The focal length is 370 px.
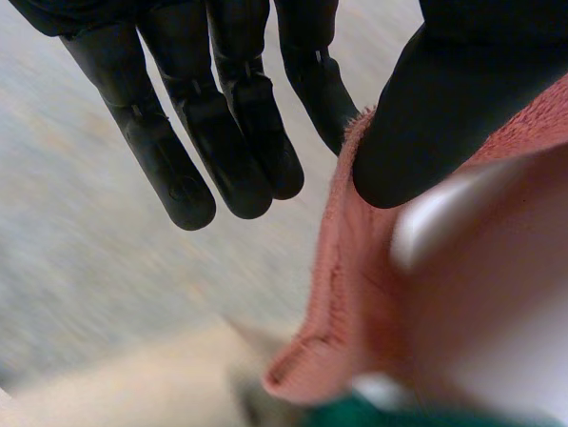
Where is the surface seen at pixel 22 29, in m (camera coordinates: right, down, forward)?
(-0.352, -0.248, 0.513)

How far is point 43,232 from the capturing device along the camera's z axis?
1.659 ft

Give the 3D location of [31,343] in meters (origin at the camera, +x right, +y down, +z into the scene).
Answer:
(-0.336, 0.174, 0.497)

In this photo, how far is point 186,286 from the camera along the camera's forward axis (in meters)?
0.53

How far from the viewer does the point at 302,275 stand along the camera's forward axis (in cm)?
56.1

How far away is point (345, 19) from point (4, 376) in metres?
0.70

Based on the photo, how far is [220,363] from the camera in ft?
1.76

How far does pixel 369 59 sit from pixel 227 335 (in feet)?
1.57

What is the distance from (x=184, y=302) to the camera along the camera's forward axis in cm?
53.2

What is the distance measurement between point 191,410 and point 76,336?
7.45 inches

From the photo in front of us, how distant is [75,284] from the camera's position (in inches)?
20.06

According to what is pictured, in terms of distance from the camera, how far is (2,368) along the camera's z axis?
1.608 ft

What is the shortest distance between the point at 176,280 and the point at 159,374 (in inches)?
5.23

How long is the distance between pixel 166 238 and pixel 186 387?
21.4cm

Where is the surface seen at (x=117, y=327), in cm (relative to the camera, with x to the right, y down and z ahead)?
(-23.1, 15.8, 51.6)

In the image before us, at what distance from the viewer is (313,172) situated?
1.873 feet

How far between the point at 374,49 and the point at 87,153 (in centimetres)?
45.9

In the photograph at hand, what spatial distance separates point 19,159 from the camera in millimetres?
505
